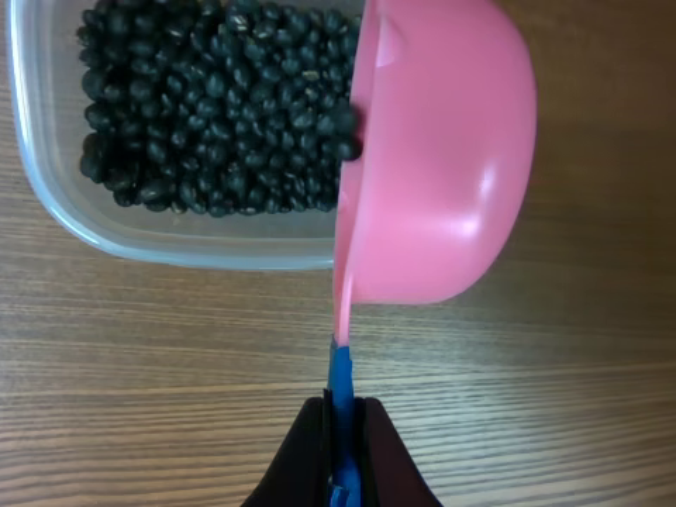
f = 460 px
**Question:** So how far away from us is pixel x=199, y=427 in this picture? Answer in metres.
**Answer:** 0.278

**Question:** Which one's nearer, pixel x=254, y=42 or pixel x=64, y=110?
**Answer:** pixel x=64, y=110

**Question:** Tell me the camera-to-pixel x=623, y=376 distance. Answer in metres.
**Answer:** 0.357

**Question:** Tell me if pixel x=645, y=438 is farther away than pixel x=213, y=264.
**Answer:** Yes.

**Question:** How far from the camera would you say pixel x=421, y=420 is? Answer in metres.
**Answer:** 0.319

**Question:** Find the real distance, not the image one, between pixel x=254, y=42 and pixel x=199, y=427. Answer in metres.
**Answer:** 0.218

